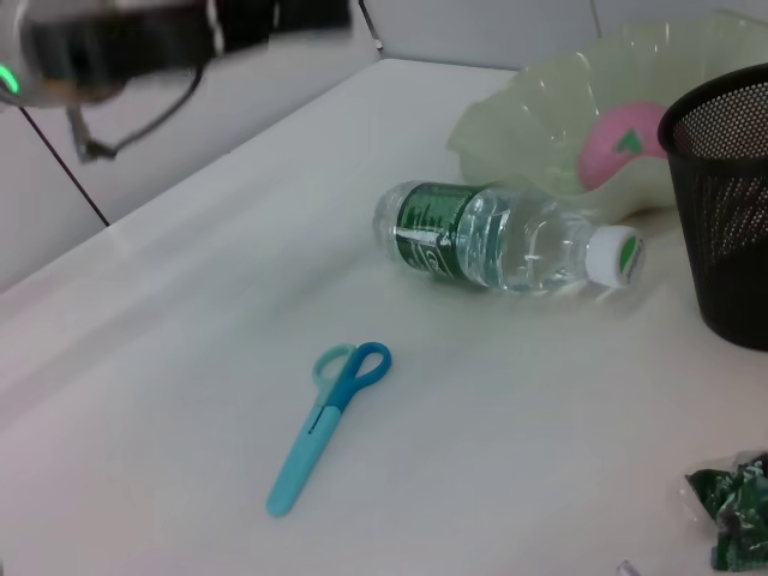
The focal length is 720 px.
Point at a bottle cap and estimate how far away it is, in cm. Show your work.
Position in the image: (617, 246)
Endpoints: (615, 226), (615, 287)
Size in pixels = 287 - 226 = 61 px
Actual size: about 3.2 cm
Depth = focal length * actual size / size in pixels = 720 * 3.2 / 61 = 37.8 cm
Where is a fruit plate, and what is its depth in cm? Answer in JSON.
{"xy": [521, 137], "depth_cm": 54.4}
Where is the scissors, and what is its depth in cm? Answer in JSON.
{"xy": [337, 390], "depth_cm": 42.5}
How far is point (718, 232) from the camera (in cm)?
30.8
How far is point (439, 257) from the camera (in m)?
0.448
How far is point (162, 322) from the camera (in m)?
0.599
